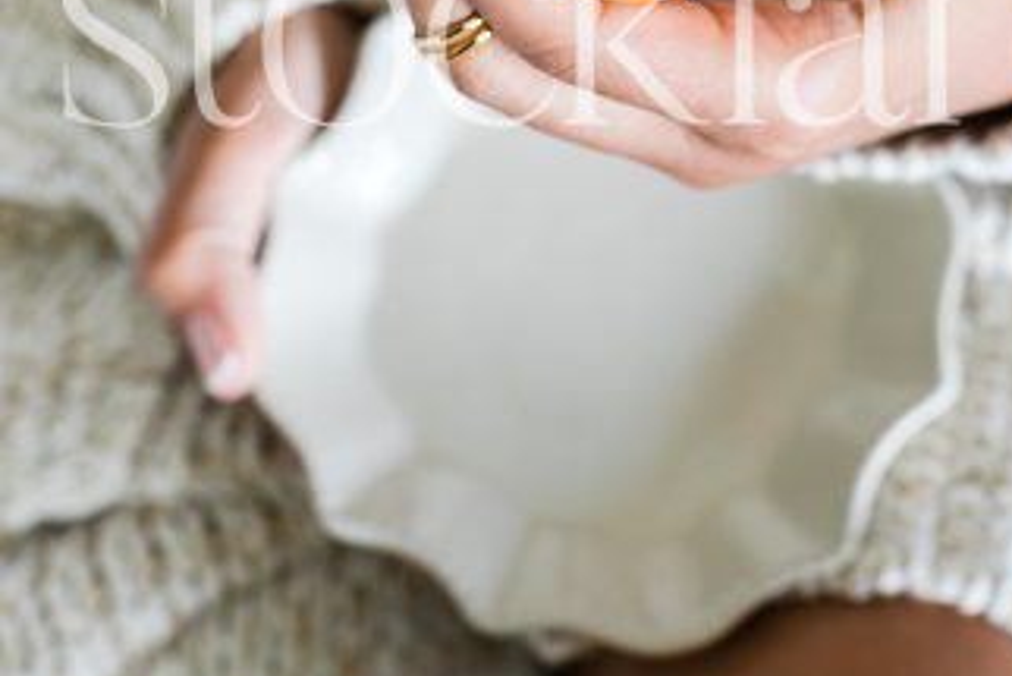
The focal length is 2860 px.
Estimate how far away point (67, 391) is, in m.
0.69
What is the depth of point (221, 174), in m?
0.66
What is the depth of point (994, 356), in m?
0.66
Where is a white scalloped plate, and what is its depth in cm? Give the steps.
Pixel: (595, 363)
Opposite edges: (268, 293), (909, 432)
Apparent span = √((909 - 268)² + (432 - 293)²) = 656 px
Physical span ≈ 15.5 cm
Distance = focal length · physical span / apparent span = 2860 · 15.5 / 656 = 67.6 cm
